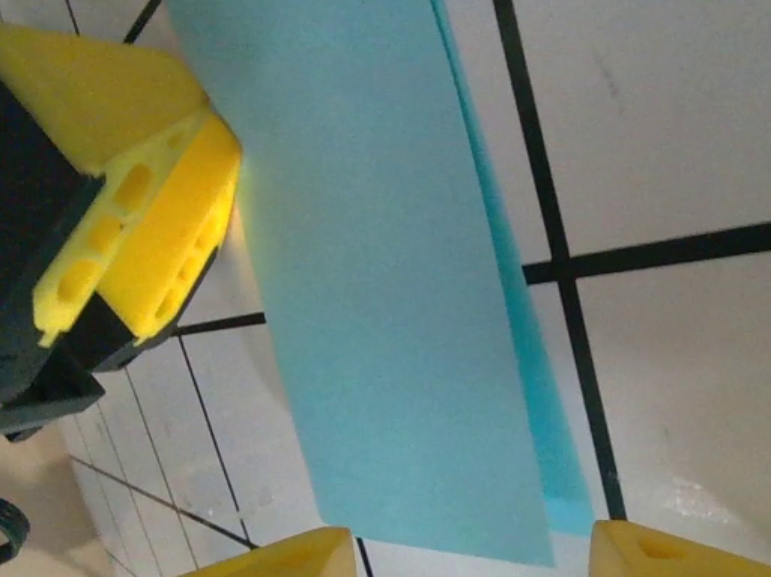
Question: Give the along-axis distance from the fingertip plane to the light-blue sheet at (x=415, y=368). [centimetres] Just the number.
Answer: 5.5

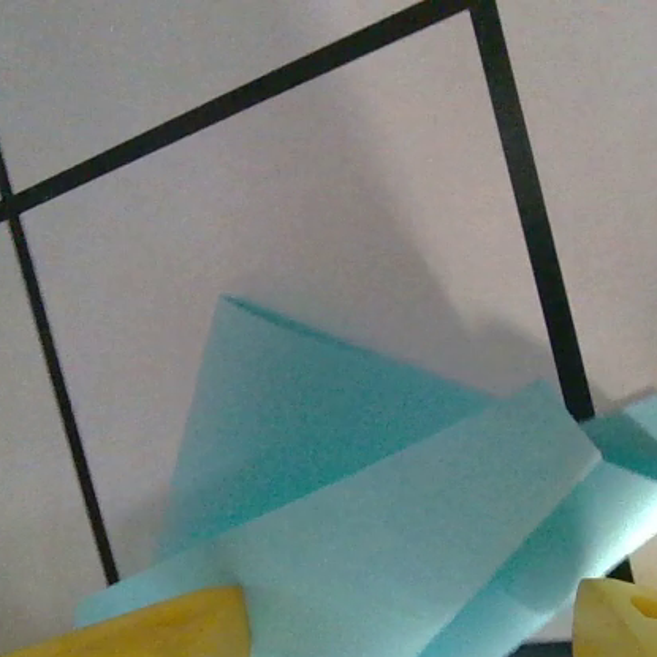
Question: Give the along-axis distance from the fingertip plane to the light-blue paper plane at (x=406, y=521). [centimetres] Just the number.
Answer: 1.2

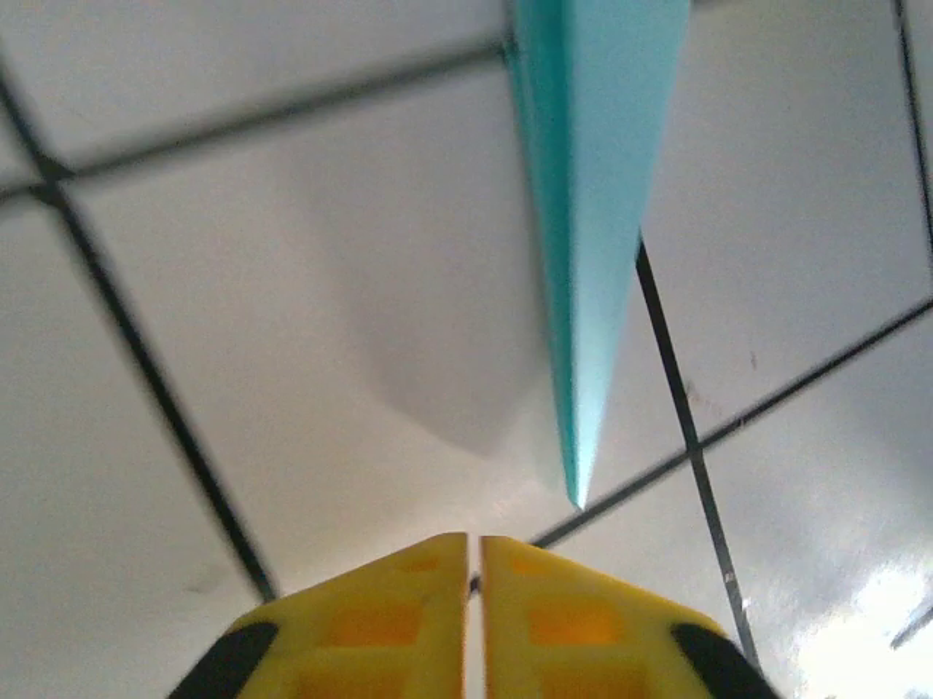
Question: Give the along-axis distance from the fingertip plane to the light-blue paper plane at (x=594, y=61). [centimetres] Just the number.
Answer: 6.5

